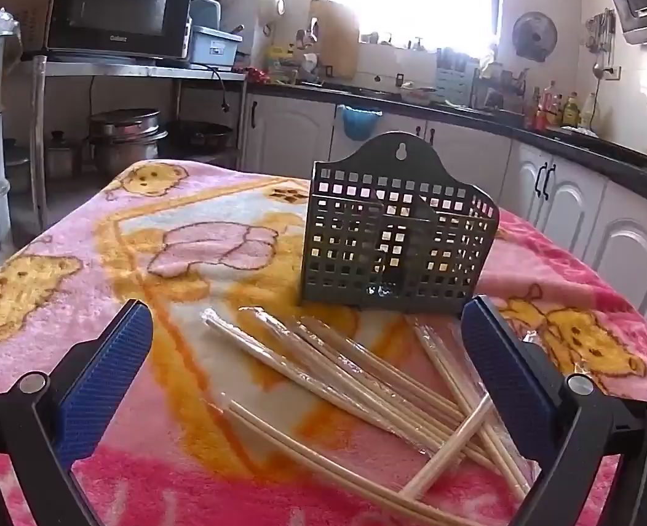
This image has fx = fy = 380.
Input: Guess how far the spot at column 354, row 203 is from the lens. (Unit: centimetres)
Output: ~31.6 cm
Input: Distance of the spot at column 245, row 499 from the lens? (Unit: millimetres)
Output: ~173 mm
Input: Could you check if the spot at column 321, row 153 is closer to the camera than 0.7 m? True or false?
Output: False
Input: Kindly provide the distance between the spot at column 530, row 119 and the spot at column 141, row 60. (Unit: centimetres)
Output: ~186.5 cm
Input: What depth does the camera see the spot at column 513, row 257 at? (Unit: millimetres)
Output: ~529 mm
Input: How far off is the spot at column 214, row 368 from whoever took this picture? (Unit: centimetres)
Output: ~26.2 cm
